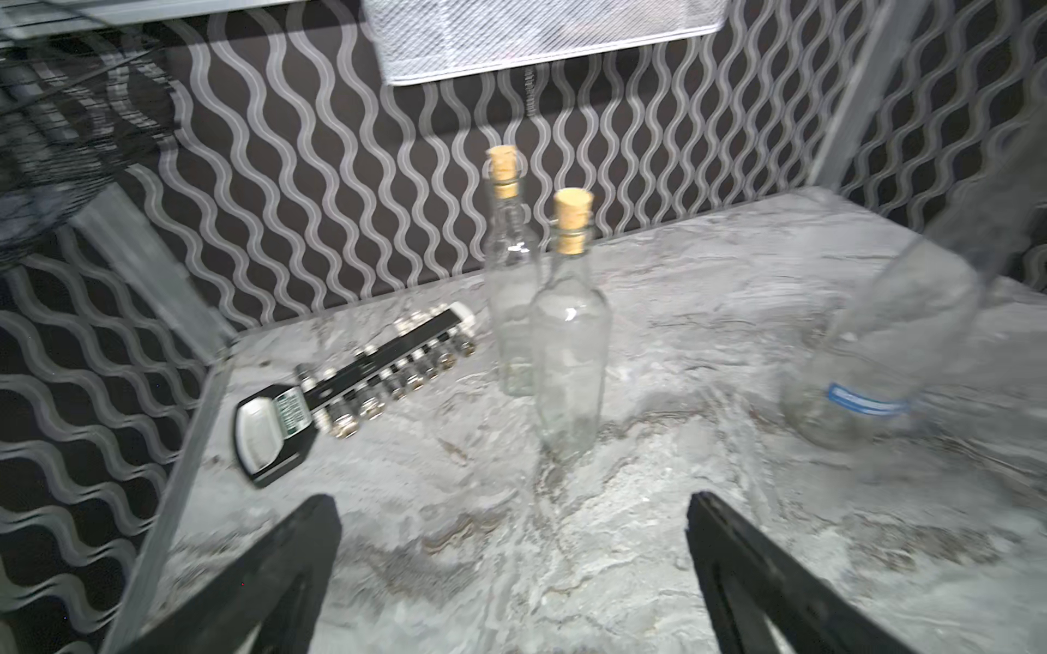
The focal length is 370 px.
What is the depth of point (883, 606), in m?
0.290
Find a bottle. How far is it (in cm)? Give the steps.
Location: (569, 307)
Endpoints: (532, 327), (611, 322)
Size in the image = √((611 − 532)² + (327 − 322)²) = 79 px
Actual size ≈ 6.3 cm
Depth = focal length × actual size / size in the image = 370 × 6.3 / 79 = 29.5 cm
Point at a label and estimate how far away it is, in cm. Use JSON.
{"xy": [837, 393], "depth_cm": 33.8}
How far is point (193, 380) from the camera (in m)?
0.552
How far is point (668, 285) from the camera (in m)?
0.579
